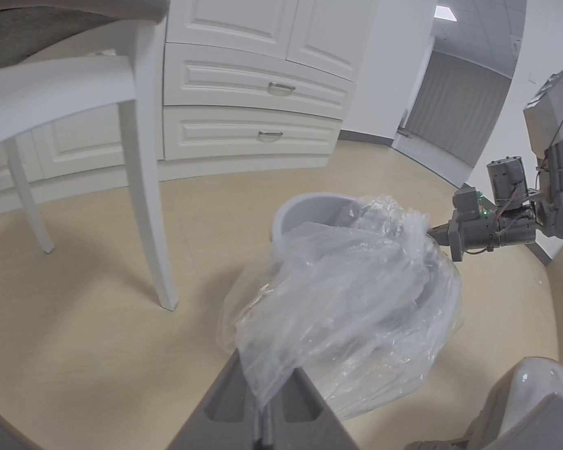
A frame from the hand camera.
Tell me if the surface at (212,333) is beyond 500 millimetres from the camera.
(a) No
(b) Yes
a
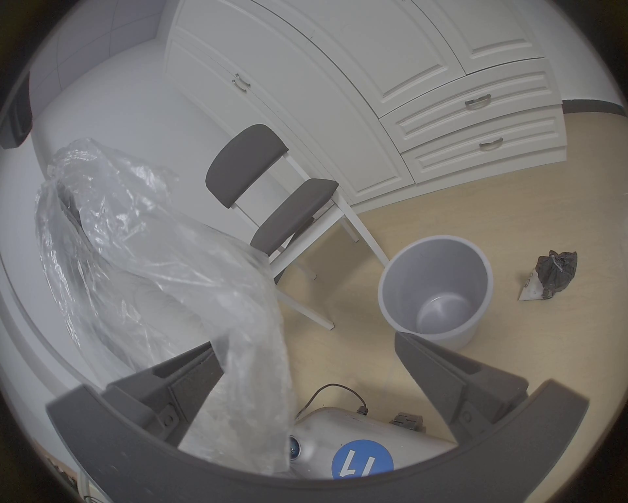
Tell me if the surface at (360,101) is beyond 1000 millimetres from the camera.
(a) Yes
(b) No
b
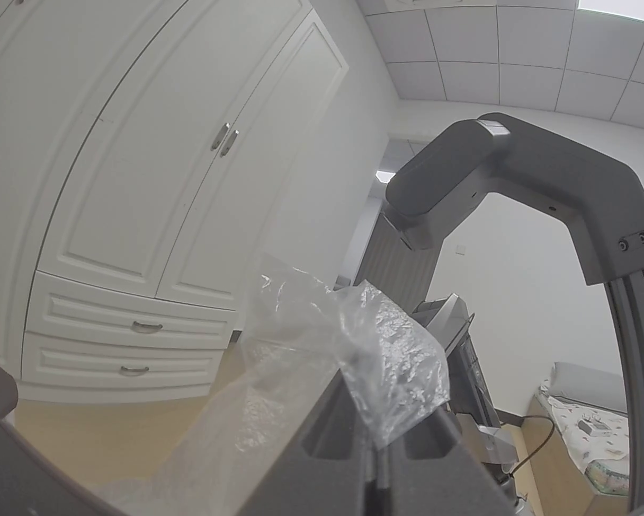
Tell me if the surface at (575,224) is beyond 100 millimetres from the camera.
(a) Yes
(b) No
a
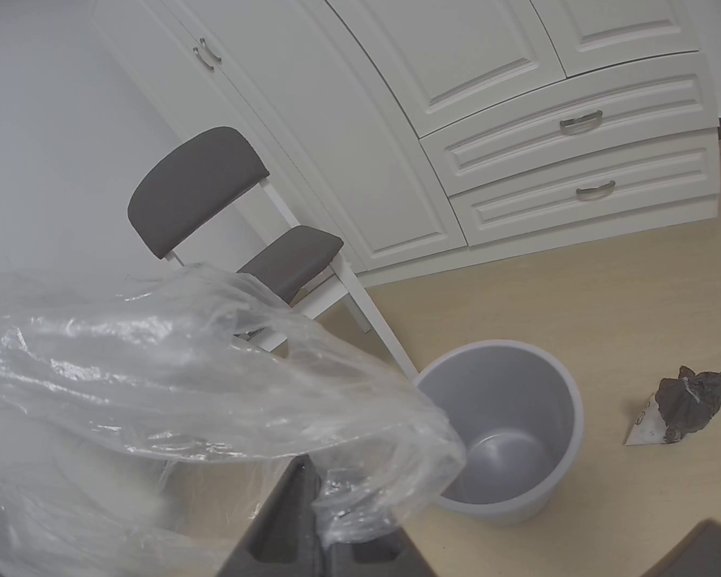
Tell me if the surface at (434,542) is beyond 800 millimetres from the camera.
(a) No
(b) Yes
a
